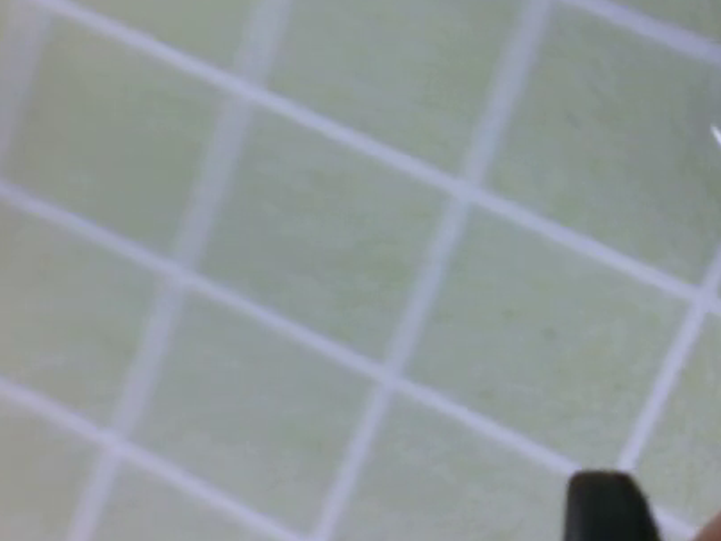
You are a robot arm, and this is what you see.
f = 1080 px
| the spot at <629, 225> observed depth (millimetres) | 208 |
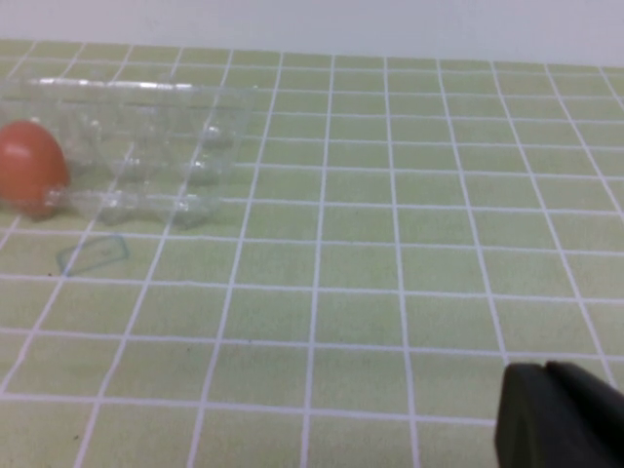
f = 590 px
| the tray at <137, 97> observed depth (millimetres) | 503 |
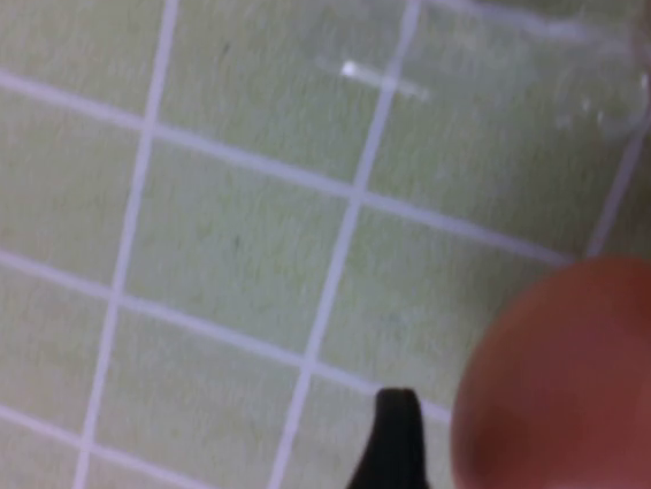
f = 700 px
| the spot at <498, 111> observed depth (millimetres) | 148 |
